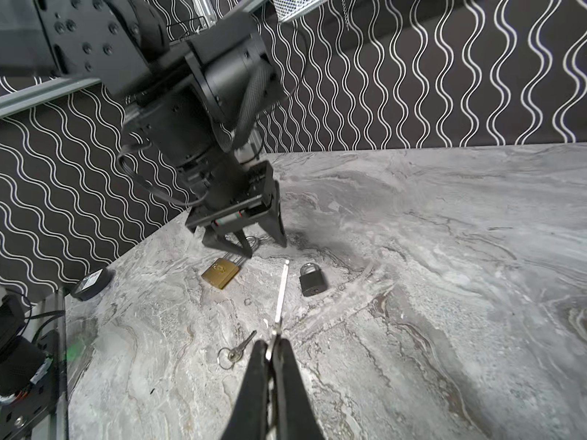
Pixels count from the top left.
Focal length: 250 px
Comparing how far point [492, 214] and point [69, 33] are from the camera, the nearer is point [69, 33].
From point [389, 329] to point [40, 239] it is 77.2 cm.
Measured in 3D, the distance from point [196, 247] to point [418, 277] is 42.8 cm.
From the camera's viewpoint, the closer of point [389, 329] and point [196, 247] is point [389, 329].
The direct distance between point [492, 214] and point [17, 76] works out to 50.3 cm.
